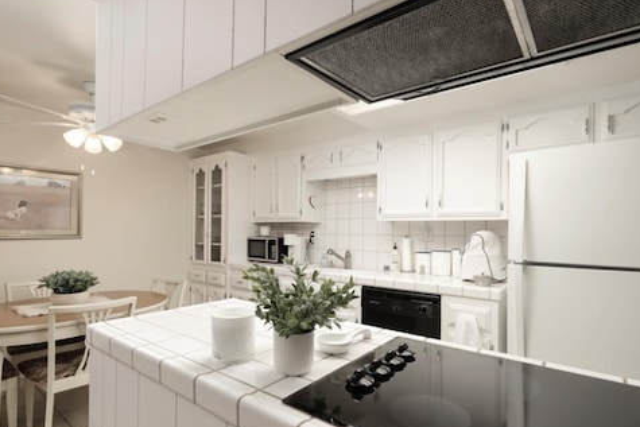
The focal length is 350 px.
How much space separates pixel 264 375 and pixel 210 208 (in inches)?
129

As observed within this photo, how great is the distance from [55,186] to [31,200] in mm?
219

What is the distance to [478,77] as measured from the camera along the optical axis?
3.03 ft

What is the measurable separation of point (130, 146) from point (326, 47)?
3596 millimetres

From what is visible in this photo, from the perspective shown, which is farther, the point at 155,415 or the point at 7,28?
the point at 7,28

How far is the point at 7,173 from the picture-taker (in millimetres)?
2856

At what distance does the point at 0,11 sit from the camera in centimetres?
176

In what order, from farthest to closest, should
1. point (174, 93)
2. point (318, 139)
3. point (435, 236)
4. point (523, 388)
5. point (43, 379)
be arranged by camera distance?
point (318, 139)
point (435, 236)
point (43, 379)
point (174, 93)
point (523, 388)

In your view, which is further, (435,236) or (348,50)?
(435,236)

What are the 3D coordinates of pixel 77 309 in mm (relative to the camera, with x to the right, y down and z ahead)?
(-1308, 520, 1808)

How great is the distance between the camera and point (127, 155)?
365 cm

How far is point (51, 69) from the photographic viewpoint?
237 centimetres

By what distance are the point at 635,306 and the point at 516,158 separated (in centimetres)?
83

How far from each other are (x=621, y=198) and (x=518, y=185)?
0.40 m

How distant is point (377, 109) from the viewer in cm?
244

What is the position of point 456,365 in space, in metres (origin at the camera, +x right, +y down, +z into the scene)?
(0.36, 0.41, 0.92)

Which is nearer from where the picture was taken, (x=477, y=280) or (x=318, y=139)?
(x=477, y=280)

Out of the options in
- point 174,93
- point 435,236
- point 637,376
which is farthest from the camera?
point 435,236

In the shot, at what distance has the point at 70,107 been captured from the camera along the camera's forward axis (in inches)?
92.5

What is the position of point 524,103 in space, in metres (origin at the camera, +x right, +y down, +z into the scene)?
(1.27, -0.68, 2.27)

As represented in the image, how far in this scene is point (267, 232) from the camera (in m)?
3.76

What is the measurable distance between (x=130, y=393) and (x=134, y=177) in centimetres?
318

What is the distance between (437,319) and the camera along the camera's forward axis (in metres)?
2.20
